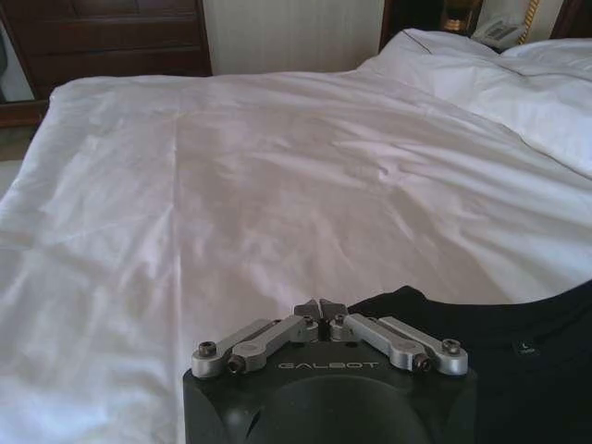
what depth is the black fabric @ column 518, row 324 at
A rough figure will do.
15 inches.

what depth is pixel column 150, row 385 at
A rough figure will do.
13 inches.

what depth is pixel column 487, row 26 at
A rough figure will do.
72 inches.

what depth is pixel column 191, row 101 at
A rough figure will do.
39 inches.

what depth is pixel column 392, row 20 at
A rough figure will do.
119 inches.

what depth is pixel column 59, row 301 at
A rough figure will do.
16 inches.

